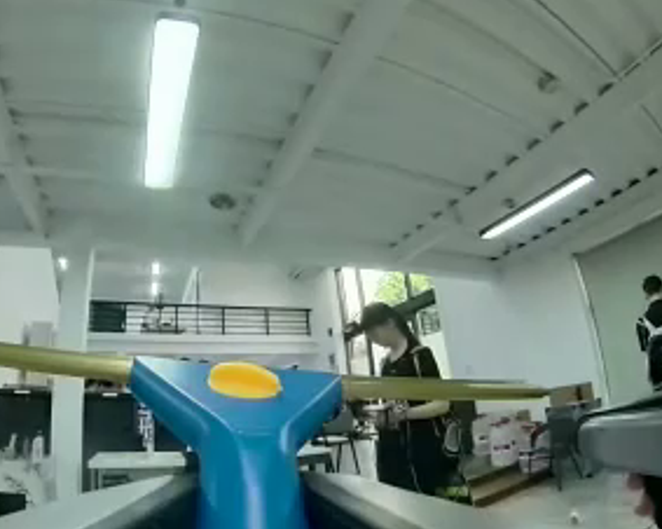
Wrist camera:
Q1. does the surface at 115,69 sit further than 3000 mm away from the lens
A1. No

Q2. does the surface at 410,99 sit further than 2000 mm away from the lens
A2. Yes

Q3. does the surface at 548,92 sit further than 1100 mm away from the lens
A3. Yes

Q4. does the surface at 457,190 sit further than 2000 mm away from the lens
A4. Yes

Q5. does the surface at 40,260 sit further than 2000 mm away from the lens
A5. Yes

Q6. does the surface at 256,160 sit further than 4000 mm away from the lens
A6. No

